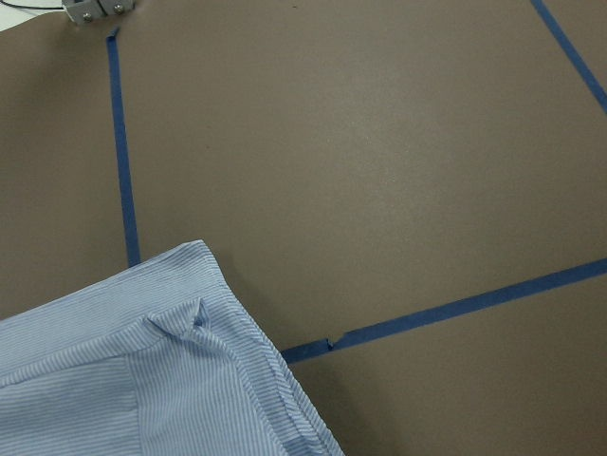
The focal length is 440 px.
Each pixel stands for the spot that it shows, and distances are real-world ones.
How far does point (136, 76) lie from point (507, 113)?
336 mm

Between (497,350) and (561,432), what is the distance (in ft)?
0.19

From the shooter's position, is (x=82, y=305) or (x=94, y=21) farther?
(x=94, y=21)

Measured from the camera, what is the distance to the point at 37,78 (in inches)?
16.87

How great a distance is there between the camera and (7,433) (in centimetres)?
29.1

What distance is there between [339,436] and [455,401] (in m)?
0.08

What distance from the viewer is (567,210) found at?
0.32 m

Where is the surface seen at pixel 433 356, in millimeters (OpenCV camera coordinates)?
(85, 86, 290)

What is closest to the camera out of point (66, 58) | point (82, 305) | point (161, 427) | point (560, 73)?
point (161, 427)

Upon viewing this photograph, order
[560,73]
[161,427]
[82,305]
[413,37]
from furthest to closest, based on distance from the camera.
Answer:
[413,37] > [560,73] > [82,305] > [161,427]

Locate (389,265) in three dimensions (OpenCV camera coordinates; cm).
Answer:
(6.1, 2.8, 31.8)

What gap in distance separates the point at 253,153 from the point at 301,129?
0.149 feet

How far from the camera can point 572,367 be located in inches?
10.98

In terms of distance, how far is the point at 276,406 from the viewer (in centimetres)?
28.0

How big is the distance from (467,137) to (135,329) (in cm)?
29.2

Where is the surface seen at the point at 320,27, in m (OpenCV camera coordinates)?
(0.015, -0.191, 0.420)

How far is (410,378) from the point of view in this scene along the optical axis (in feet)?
0.94

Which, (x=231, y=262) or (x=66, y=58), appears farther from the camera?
(x=66, y=58)

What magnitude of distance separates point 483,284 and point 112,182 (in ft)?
1.00

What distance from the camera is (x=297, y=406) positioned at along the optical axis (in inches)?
10.87

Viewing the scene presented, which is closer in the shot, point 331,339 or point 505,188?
point 331,339

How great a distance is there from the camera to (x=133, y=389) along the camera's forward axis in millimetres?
294

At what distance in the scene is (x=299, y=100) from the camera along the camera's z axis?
387mm
